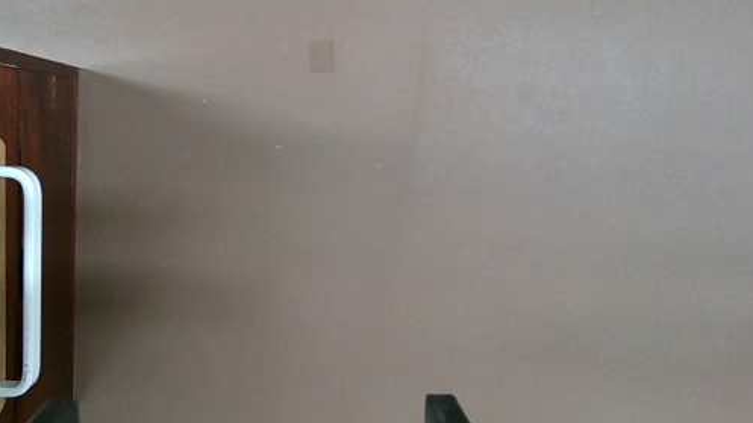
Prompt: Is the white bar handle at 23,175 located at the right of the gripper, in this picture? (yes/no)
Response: no

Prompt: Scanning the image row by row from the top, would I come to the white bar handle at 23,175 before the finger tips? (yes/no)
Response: Yes.

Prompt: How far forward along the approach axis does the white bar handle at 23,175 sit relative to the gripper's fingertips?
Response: I'd say 10.1 inches.

